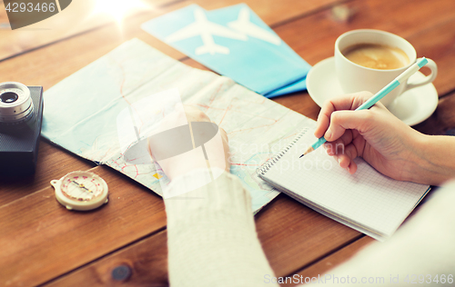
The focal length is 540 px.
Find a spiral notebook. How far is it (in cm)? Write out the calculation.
Pixel: (342, 189)
Edges: (267, 162), (409, 212)
Apparent span = sqrt((409 - 267)^2 + (212 - 162)^2) = 151 px
Physical span: about 13.8 cm
Distance from the camera = focal length * physical span / apparent span = 540 * 13.8 / 151 = 49.4 cm
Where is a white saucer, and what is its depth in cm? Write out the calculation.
Pixel: (401, 106)
Edges: (307, 78), (436, 106)
Apparent span = sqrt((436 - 307)^2 + (106 - 78)^2) = 132 px
Physical span: about 14.6 cm
Distance from the camera = focal length * physical span / apparent span = 540 * 14.6 / 132 = 59.7 cm
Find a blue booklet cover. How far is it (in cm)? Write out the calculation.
Pixel: (233, 47)
Edges: (155, 18), (304, 76)
Apparent span = sqrt((304 - 155)^2 + (76 - 18)^2) = 160 px
Physical span: about 19.7 cm
Distance from the camera = focal length * physical span / apparent span = 540 * 19.7 / 160 = 66.5 cm
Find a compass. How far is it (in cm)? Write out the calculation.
Pixel: (81, 191)
Edges: (52, 185), (106, 192)
Apparent span = sqrt((106 - 52)^2 + (192 - 185)^2) = 54 px
Physical span: about 4.9 cm
Distance from the camera = focal length * physical span / apparent span = 540 * 4.9 / 54 = 49.0 cm
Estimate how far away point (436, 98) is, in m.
0.59
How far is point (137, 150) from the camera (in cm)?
53.2
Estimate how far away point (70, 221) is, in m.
0.47
